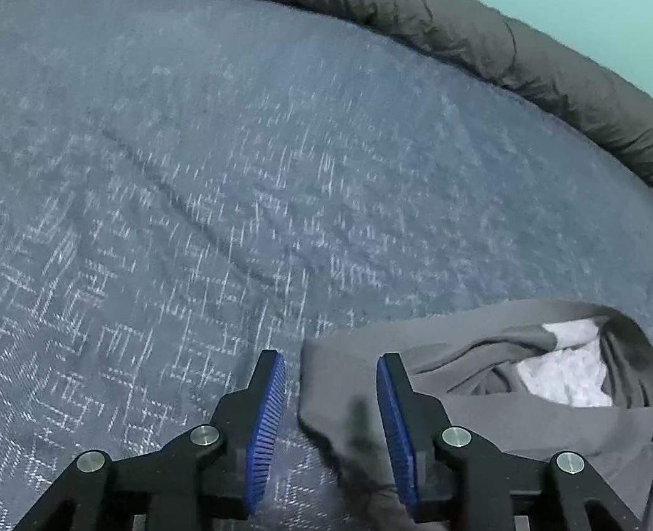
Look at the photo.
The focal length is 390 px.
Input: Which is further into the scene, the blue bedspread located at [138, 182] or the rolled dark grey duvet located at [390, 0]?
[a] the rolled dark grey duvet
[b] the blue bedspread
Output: a
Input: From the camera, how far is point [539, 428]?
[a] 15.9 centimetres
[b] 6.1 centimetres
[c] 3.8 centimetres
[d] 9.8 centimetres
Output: a
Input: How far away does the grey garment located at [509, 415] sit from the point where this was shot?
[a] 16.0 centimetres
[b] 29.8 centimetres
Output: a
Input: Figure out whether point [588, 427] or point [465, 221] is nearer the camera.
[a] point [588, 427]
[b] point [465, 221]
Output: a
